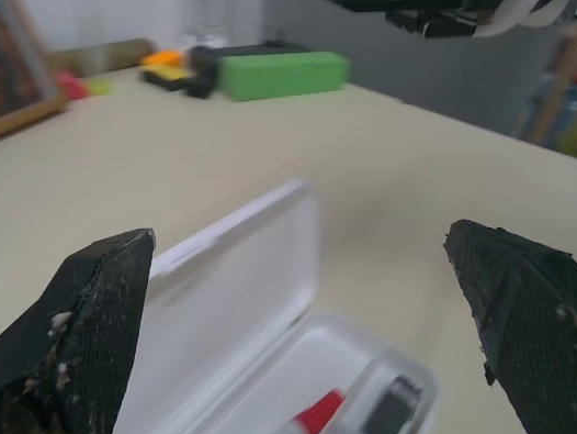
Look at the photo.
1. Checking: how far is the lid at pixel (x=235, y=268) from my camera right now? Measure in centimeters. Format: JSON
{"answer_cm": 21}
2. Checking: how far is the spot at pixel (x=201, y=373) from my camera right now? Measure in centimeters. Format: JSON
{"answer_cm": 22}
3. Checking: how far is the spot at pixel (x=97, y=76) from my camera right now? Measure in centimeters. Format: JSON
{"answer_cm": 59}
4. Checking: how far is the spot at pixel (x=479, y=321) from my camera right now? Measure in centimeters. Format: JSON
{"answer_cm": 9}
